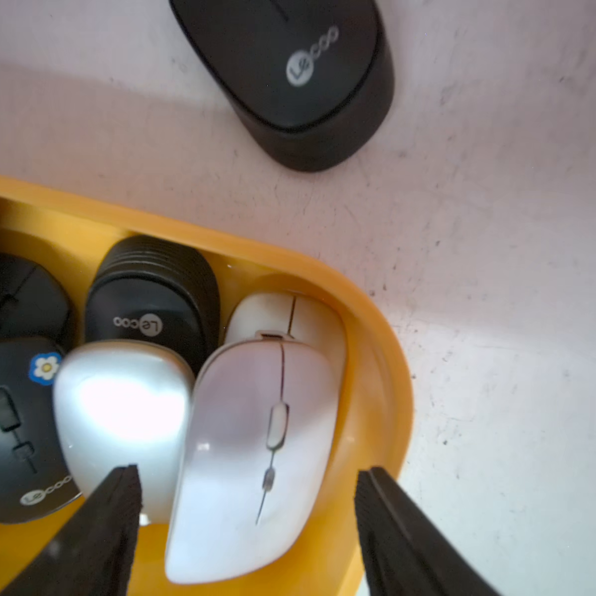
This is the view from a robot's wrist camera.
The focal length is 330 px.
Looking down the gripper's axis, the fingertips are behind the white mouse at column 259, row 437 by twenty-seven millimetres.
